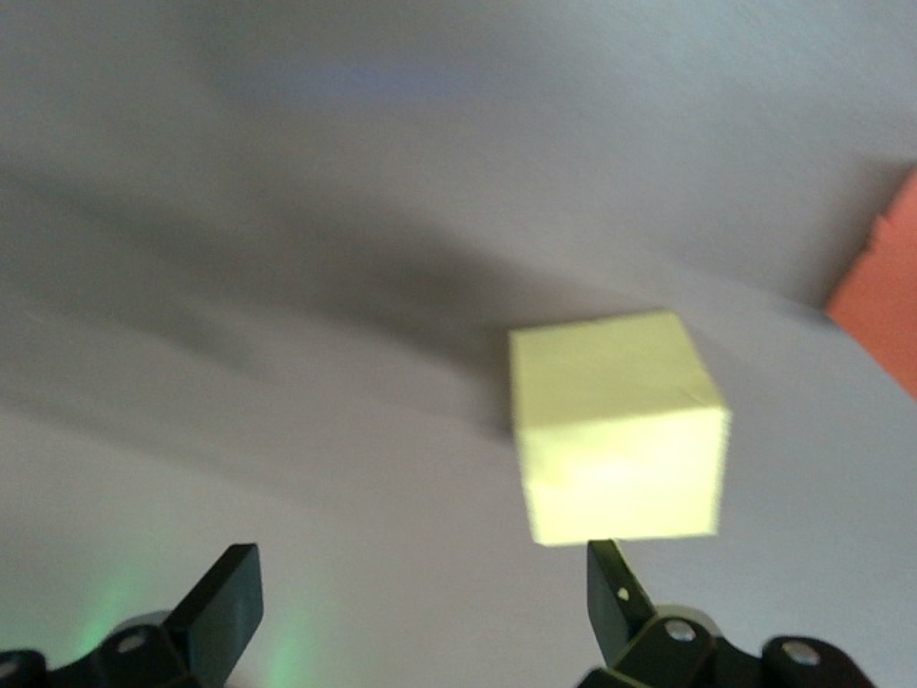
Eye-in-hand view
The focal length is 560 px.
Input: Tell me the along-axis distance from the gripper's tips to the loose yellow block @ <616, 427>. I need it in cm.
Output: 1.0 cm
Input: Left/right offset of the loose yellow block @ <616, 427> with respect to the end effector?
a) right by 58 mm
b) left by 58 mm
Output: a
